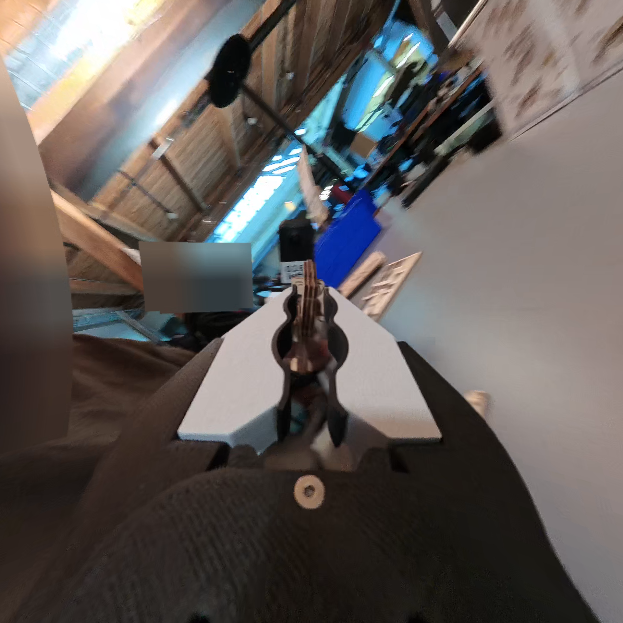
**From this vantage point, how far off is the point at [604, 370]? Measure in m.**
It's roughly 0.117 m from the lens.

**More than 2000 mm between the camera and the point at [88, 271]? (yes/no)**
yes

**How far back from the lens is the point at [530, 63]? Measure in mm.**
That's 326 mm.

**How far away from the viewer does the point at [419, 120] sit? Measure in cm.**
Roughly 222.3 cm.

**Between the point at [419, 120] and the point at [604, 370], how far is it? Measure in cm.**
Around 279.1 cm, point to point.

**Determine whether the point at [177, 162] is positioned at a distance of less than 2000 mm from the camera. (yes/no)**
no

